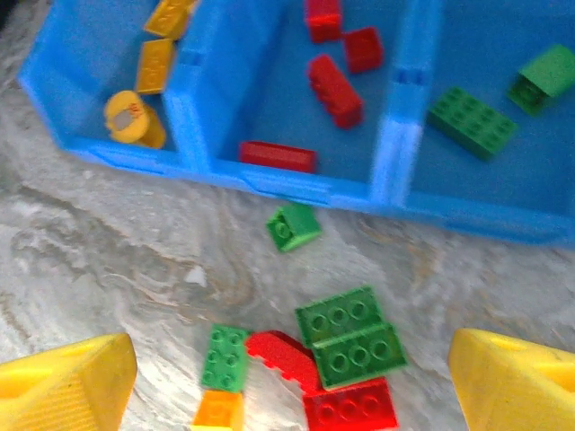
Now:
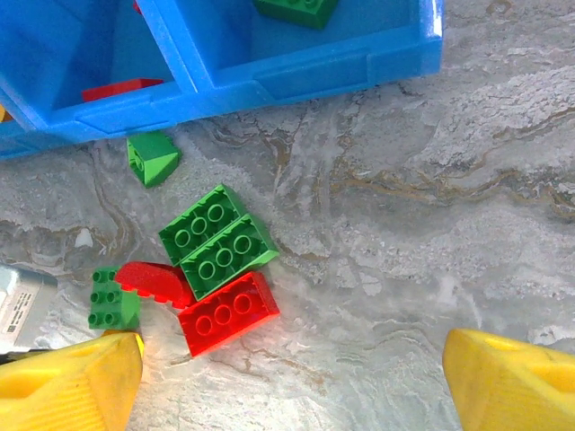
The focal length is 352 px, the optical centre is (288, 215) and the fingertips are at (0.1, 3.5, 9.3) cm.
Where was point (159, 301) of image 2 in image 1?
[285, 376]
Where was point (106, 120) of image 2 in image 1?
[267, 185]
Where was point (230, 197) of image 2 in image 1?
[375, 299]
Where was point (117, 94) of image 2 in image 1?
[293, 170]
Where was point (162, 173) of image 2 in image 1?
[299, 244]
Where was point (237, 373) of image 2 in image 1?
out of view
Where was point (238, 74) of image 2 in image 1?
[430, 204]
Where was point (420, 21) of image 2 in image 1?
out of view
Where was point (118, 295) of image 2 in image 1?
[238, 356]
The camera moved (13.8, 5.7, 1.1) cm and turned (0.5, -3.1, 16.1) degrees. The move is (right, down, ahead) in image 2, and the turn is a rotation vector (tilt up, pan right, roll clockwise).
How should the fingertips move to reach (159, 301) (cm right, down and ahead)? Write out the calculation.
In image 1: (285, 376)
Lens distortion: small
With the camera's turn undone = (285, 376) rotated by (-0.5, 3.1, -16.1) degrees = (349, 372)
Parallax in x = 349 - 159 = 190 px
Pixels from centre = 349 - 288 = 61 px
Depth = (focal length * move right - pixels from centre * move ahead) / parallax = (352 * 13.8 - 61 * 1.1) / 190 = (4857.6 - 67.1) / 190 = 4790.5 / 190 = 25.2 cm
Right of the camera = (x - centre x) * depth / focal length = (159 - 288) * 25.2 / 352 = -9.2 cm
Down from the camera = (y - centre y) * depth / focal length = (301 - 215) * 25.2 / 352 = 6.2 cm
From the fingertips = (right, down, depth) - fingertips = (-9.2, 6.2, 25.2) - (0.1, 3.5, 9.3) = (-9.3, 2.7, 15.9) cm
Between the fingers? no
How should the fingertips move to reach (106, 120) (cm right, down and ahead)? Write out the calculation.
In image 1: (267, 185)
Lens distortion: small
With the camera's turn undone = (267, 185) rotated by (-0.5, 3.1, -16.1) degrees = (279, 192)
Parallax in x = 279 - 106 = 173 px
Pixels from centre = 279 - 288 = -9 px
Depth = (focal length * move right - pixels from centre * move ahead) / parallax = (352 * 13.8 - (-9) * 1.1) / 173 = (4857.6 - (-9.9)) / 173 = 4867.5 / 173 = 28.1 cm
Right of the camera: about -14.7 cm
Down from the camera: about -7.7 cm
From the fingertips = (right, down, depth) - fingertips = (-14.7, -7.7, 28.1) - (0.1, 3.5, 9.3) = (-14.8, -11.2, 18.8) cm
Between the fingers? no
